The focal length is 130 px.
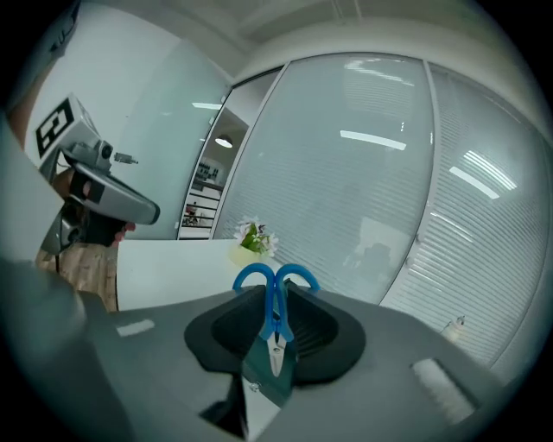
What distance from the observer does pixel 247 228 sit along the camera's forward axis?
19.69 inches

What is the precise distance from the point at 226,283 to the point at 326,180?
0.576 meters

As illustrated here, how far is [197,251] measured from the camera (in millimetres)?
449

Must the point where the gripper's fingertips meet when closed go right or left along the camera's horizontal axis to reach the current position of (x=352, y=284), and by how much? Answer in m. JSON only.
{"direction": "right", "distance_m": 0.320}

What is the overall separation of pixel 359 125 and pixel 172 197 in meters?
1.912

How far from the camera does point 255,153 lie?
0.834m

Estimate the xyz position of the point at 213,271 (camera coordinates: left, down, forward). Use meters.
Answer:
(0.209, 0.166, 0.391)

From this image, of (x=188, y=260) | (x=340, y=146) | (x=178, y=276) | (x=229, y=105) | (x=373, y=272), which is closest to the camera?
(x=178, y=276)

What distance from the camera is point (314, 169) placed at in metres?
0.605

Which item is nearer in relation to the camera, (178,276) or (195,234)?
(178,276)

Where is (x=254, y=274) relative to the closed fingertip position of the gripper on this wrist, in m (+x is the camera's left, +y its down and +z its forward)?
(0.080, 0.153, 0.369)

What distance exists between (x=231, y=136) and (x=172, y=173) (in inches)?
54.93

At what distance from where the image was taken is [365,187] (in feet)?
1.563

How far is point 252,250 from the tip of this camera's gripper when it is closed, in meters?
0.386

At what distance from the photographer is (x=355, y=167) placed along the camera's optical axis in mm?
499

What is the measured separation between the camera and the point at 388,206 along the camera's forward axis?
42.2cm

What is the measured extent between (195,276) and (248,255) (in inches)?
7.80

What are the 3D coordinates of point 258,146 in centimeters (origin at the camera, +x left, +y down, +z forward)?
(12.6, -51.6, 82.1)

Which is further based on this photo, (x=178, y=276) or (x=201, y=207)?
(x=201, y=207)

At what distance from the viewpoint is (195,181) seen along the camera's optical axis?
2.038m

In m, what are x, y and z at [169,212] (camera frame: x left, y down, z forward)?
(1.364, -0.107, 1.387)

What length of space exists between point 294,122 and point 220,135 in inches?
79.50

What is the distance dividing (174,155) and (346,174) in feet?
5.644

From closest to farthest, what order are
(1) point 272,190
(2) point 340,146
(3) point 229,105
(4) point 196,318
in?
1. (4) point 196,318
2. (2) point 340,146
3. (1) point 272,190
4. (3) point 229,105

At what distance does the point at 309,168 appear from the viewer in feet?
2.023

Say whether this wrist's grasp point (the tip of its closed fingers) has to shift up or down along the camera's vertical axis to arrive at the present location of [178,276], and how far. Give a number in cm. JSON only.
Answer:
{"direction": "down", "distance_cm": 10.0}

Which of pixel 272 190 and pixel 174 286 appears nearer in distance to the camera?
pixel 174 286
